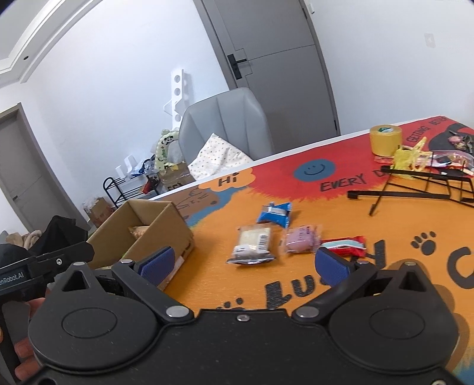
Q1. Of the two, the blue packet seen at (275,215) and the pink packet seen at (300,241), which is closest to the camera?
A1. The pink packet.

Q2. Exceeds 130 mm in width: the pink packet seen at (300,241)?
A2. No.

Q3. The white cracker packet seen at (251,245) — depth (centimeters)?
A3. 32 cm.

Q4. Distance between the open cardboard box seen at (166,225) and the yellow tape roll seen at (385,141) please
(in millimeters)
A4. 466 mm.

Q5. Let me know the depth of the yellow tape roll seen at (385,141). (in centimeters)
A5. 40 cm.

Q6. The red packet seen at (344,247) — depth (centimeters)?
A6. 27 cm.

